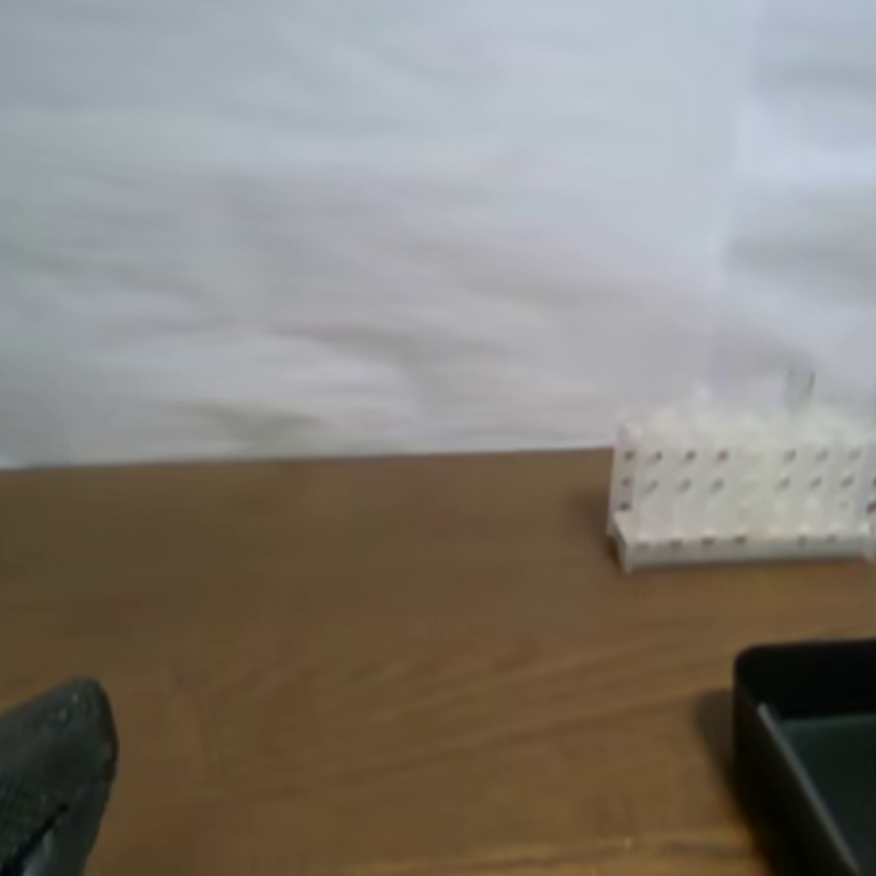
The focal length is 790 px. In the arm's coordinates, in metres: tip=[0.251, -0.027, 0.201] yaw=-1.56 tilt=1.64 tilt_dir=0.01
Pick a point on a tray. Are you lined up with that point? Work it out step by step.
Tray: pixel (874, 694)
Where the gripper would land, going straight down: below the picture
Gap right in the picture ≈ 0.181 m
Gap up in the picture ≈ 0.247 m
Picture right, in the arm's axes = (cos(yaw), sin(yaw)) = (cos(-1.56), sin(-1.56)) = (0.011, -1.000)
Picture up, in the arm's axes = (-sin(yaw), cos(yaw)) = (1.000, 0.011)
Move = gap right · picture right + gap up · picture up = 0.181 · (0.011, -1.000) + 0.247 · (1.000, 0.011) = (0.249, -0.178) m
Goal = tip + move = (0.251, -0.027) + (0.249, -0.178) = (0.500, -0.205) m
Length of the move = √(0.249² + (-0.178)²) = 0.306 m
Lined up (within 0.02 m)? 0.306 ≥ 0.02, so no
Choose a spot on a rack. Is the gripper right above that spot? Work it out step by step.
Rack: pixel (757, 483)
Where the gripper would land, going straight down: below the picture
Gap right in the picture ≈ 0.150 m
Gap up in the picture ≈ 0.390 m
Picture right, in the arm's axes = (cos(yaw), sin(yaw)) = (cos(-1.56), sin(-1.56)) = (0.011, -1.000)
Picture up, in the arm's axes = (-sin(yaw), cos(yaw)) = (1.000, 0.011)
Move = gap right · picture right + gap up · picture up = 0.150 · (0.011, -1.000) + 0.390 · (1.000, 0.011) = (0.392, -0.146) m
Goal = tip + move = (0.251, -0.027) + (0.392, -0.146) = (0.643, -0.173) m
Length of the move = √(0.392² + (-0.146)²) = 0.418 m
Lined up (within 0.02 m)? 0.418 ≥ 0.02, so no
